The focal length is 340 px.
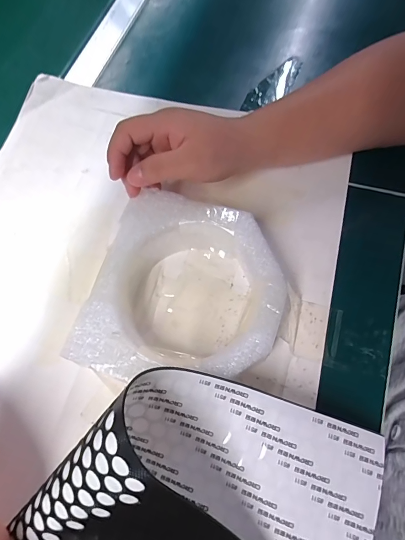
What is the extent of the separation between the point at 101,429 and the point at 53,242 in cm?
18.8

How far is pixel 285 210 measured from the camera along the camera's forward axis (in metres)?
0.307

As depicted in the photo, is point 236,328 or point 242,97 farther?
point 242,97

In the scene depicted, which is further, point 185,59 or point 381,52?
point 185,59

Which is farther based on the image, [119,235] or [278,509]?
[119,235]

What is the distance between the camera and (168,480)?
8.68 inches

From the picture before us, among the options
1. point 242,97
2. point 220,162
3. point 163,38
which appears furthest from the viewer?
point 163,38

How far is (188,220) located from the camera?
10.59 inches

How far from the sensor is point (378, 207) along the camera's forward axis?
1.009ft

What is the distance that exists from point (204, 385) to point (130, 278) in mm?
97

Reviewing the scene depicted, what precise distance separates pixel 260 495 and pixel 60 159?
0.340m

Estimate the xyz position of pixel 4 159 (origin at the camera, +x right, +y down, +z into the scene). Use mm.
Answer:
(-203, -113, 353)

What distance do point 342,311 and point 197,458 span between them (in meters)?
0.152

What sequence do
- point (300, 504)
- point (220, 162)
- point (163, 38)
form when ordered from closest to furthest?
1. point (300, 504)
2. point (220, 162)
3. point (163, 38)

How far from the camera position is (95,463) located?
0.178m

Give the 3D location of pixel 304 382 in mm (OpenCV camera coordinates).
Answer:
(74, 82, 251)

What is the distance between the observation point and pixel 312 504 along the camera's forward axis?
207 mm

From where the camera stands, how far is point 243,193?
1.030ft

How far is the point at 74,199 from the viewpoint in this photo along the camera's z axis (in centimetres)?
33.0

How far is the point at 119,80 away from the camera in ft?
1.278

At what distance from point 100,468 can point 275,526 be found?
11.4cm

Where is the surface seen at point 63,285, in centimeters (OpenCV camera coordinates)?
(-12.0, 1.3, 29.5)

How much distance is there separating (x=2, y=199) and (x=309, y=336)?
1.013 ft
